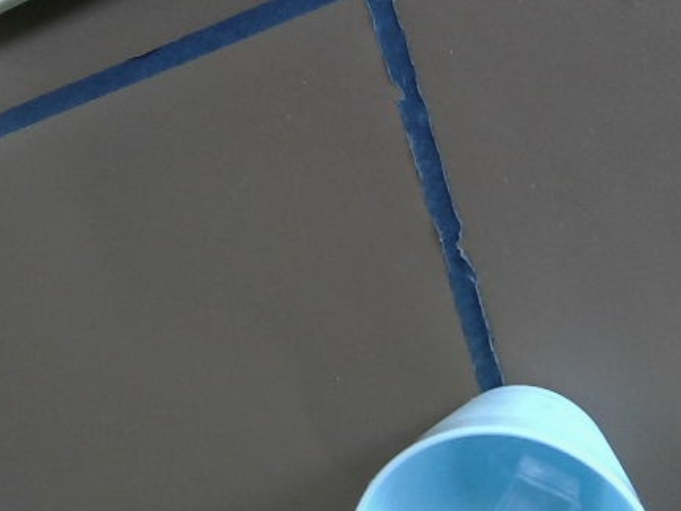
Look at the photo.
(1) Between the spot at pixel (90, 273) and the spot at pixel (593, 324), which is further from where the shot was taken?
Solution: the spot at pixel (90, 273)
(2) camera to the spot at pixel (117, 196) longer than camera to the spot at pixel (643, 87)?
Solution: yes
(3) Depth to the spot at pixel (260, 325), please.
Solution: 11.0 in
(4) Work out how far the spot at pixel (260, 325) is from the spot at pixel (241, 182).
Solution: 2.2 in
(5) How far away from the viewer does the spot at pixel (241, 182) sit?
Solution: 10.9 in
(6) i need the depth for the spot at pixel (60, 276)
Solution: 12.1 in
